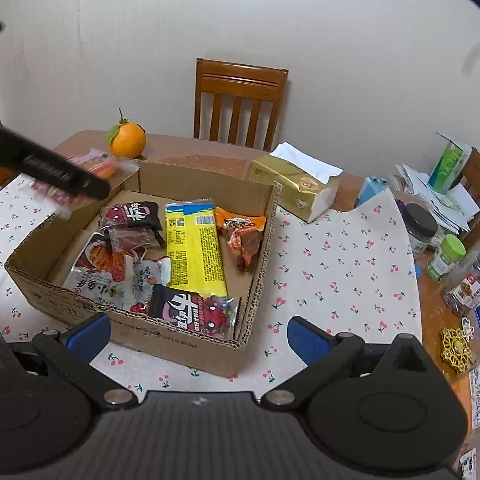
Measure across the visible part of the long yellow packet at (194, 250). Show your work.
Physical size ≈ 6.2 cm
Opposite edges: (167, 254), (218, 247)
Size in the image = √((218 - 167)² + (254 - 247)²) = 51 px
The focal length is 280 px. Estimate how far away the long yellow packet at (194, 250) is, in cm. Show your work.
Distance = focal length × physical size / size in the image = 280 × 6.2 / 51 = 34.0 cm
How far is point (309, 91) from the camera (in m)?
0.973
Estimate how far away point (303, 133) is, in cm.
112.3
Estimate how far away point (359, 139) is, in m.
1.042
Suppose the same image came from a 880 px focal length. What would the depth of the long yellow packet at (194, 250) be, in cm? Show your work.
Distance = focal length × physical size / size in the image = 880 × 6.2 / 51 = 107.0 cm
